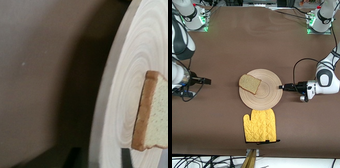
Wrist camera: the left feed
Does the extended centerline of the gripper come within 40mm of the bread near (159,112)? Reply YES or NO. NO
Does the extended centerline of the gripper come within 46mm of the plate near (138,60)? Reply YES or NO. NO
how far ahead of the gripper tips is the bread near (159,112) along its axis around 14cm
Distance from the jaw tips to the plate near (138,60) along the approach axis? around 9cm
